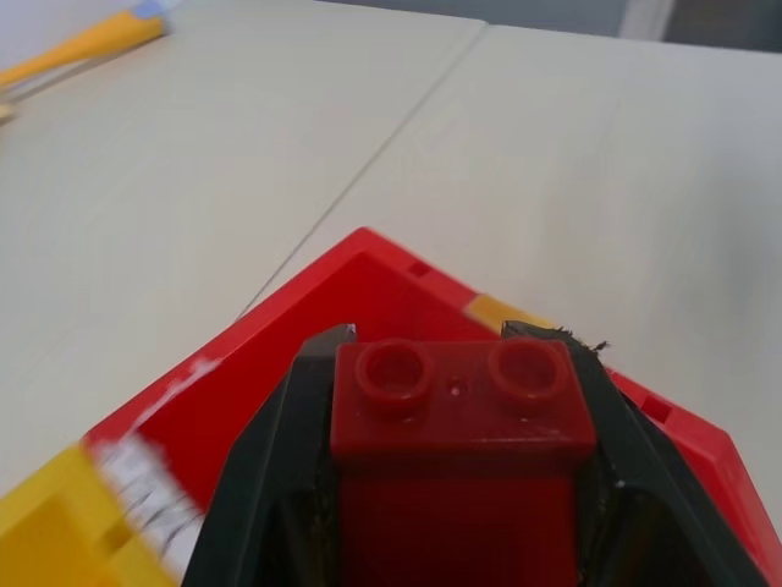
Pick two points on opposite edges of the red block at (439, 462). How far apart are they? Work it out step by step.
Actual size: about 3.2 cm
Edges: (336, 462), (582, 462)
Size in the image = 582 - 336 = 246 px
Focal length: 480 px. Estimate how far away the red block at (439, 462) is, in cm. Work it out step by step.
Depth = focal length * actual size / size in the image = 480 * 3.2 / 246 = 6.2 cm
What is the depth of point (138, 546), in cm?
11.6
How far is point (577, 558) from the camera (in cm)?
6.5
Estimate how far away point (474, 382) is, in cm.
6.7
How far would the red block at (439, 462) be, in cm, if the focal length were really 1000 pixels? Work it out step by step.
Depth = focal length * actual size / size in the image = 1000 * 3.2 / 246 = 13.0 cm
